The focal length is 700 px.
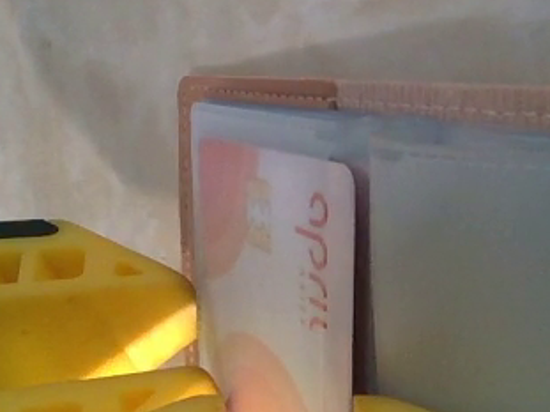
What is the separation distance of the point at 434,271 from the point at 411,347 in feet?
0.041

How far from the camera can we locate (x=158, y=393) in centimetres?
12.0

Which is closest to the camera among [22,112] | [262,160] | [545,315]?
[545,315]

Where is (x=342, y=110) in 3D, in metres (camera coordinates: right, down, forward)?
(0.011, -0.016, 0.117)

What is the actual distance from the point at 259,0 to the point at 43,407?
0.274ft

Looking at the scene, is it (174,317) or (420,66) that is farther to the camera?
(174,317)

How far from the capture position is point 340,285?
11.5 centimetres

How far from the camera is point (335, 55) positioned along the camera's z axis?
121mm

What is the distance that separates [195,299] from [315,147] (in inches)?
1.80

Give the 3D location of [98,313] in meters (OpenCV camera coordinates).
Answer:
(-0.036, 0.022, 0.143)

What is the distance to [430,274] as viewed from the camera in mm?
108

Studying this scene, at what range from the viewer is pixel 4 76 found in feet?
0.838

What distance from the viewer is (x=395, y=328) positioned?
0.363 feet

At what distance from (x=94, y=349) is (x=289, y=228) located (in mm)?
54

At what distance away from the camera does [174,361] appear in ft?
0.524

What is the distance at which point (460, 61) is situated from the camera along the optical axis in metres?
0.101

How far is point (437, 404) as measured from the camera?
10.7 cm

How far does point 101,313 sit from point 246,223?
36mm

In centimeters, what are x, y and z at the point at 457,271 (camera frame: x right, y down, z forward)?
(2.8, 1.0, 10.6)

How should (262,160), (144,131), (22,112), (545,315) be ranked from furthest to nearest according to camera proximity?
1. (22,112)
2. (144,131)
3. (262,160)
4. (545,315)

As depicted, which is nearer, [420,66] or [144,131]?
[420,66]

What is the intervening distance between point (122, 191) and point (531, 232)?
0.122 m

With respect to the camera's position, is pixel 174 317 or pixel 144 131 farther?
pixel 144 131
